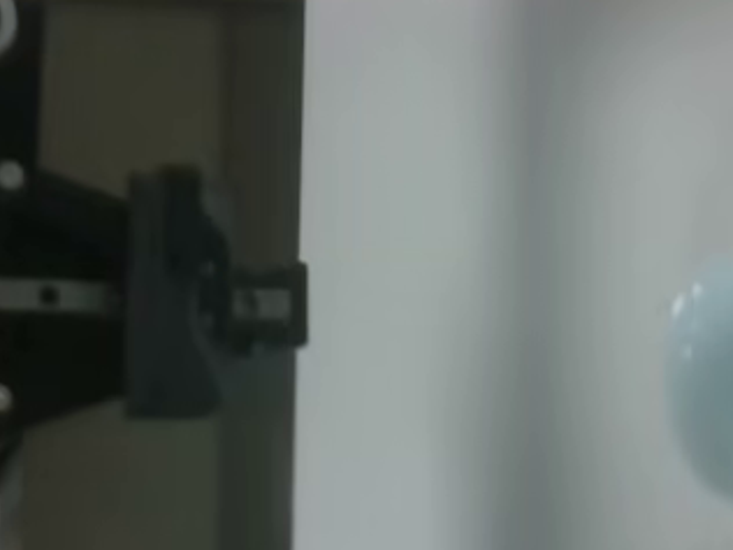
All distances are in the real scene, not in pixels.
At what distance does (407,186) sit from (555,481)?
18.1 cm

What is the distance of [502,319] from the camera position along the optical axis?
52.7 cm

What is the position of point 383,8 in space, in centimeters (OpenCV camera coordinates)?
(0.8, -12.2, 64.9)

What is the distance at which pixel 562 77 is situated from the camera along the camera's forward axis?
480mm

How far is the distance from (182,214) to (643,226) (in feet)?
0.613

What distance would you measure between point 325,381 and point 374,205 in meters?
0.121

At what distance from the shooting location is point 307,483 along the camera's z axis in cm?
77.4

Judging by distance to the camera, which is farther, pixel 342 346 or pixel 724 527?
pixel 342 346

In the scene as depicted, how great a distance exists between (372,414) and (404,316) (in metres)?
0.065

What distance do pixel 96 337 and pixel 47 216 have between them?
0.028 m

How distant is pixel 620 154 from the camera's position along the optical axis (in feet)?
1.450

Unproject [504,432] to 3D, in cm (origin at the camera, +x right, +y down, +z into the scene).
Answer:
(5.2, 5.9, 52.5)

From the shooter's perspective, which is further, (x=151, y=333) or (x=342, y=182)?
(x=342, y=182)

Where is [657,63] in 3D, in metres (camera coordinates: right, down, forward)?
(0.086, -0.062, 0.423)

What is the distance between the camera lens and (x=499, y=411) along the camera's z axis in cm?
52.9

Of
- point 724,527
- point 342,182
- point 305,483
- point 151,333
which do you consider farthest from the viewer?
point 305,483

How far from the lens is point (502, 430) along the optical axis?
527mm

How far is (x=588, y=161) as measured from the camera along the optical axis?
0.464 metres

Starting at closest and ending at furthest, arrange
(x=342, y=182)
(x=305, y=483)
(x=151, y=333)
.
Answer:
(x=151, y=333) < (x=342, y=182) < (x=305, y=483)

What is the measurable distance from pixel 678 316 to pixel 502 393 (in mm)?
205

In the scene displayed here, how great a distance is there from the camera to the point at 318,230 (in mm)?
745

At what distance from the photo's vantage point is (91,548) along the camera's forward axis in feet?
3.524

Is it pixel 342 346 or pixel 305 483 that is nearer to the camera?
pixel 342 346
